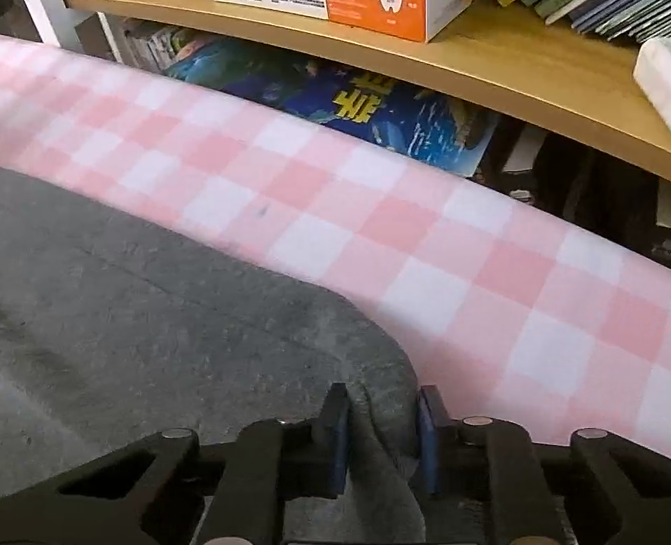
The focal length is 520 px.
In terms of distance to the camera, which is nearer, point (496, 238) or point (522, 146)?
point (496, 238)

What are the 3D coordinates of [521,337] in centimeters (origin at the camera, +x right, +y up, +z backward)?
(6.6, -2.3, -17.8)

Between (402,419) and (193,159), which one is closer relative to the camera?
(402,419)

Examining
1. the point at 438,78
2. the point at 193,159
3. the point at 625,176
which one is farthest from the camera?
the point at 625,176

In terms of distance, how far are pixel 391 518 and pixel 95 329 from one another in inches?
4.79

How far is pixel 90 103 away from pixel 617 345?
0.33 m

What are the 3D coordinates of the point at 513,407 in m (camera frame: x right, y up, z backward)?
(0.059, -0.045, -0.164)

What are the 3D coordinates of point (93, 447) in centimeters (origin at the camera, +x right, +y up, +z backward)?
(-7.8, -5.5, -14.8)

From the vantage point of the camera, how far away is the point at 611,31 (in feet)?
0.68

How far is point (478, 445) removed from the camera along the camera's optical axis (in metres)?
0.09

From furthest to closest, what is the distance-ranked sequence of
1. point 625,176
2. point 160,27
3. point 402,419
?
point 160,27, point 625,176, point 402,419

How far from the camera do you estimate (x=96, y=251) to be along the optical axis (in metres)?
0.20

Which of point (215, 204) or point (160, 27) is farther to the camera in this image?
point (160, 27)

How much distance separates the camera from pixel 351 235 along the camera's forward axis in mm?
215

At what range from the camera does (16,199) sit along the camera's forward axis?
24.0 cm

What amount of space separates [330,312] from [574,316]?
0.09 meters

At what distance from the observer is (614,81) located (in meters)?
0.20

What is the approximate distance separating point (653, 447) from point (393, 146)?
9.35 inches

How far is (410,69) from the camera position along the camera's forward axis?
0.23 metres

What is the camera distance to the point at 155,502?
0.219ft

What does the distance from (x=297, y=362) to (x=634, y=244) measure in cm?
25.4

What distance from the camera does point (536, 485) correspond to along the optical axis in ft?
0.22

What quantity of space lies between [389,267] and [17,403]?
152mm
